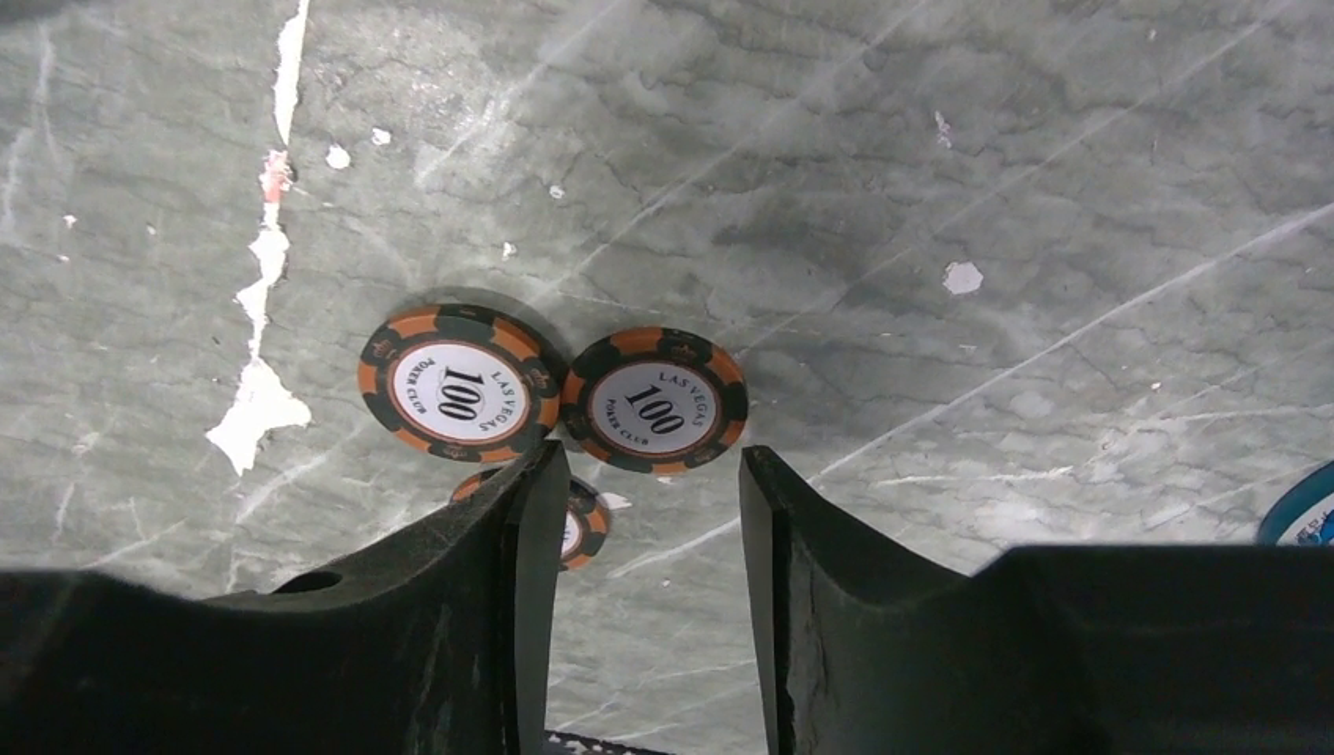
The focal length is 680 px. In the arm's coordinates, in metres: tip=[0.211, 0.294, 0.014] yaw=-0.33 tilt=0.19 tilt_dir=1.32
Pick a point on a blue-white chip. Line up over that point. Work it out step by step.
Blue-white chip: at (1306, 510)
Going straight down, the gripper lands at: (653, 450)
Gap right in the image ≈ 0.157 m
Gap up in the image ≈ -0.021 m
Image right, in the arm's axes = (cos(yaw), sin(yaw)) = (cos(-0.33), sin(-0.33)) = (0.946, -0.324)
Image up, in the arm's axes = (-sin(yaw), cos(yaw)) = (0.324, 0.946)
Move = gap right × image right + gap up × image up = 0.157 × (0.946, -0.324) + (-0.021) × (0.324, 0.946) = (0.142, -0.071) m
Target = tip + move = (0.211, 0.294) + (0.142, -0.071) = (0.353, 0.223) m
Length of the move = √(0.142² + (-0.071)²) = 0.159 m
Already lined up (within 0.02 m)? 0.159 ≥ 0.02, so no
